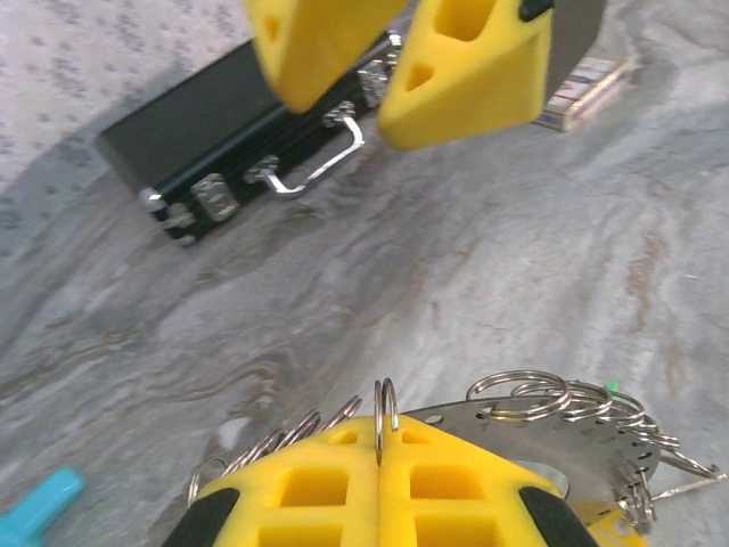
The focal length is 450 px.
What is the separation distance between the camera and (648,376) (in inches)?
8.92

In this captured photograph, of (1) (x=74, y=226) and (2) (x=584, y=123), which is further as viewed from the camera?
(1) (x=74, y=226)

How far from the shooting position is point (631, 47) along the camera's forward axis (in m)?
0.415

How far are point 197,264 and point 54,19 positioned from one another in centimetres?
40.5

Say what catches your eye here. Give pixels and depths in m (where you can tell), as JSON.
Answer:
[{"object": "keyring", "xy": [531, 414]}, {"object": "small red-and-white tag", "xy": [583, 90], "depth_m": 0.368}]

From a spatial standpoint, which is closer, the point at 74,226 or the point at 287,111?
the point at 287,111

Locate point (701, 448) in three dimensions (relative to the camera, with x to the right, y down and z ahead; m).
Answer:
(0.150, 0.079, 0.201)

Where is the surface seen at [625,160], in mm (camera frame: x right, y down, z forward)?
(189, -84, 327)

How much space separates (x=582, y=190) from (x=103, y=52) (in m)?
0.623

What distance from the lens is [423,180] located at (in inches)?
14.99

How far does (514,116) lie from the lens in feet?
0.333

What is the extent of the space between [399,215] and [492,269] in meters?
0.095

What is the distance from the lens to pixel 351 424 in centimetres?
8.5

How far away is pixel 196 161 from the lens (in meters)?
0.383

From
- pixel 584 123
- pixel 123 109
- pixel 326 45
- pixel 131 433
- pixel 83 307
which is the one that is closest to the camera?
pixel 326 45

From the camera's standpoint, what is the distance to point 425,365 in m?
0.269

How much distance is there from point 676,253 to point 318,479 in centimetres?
27.7

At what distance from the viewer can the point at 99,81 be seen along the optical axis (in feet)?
1.941
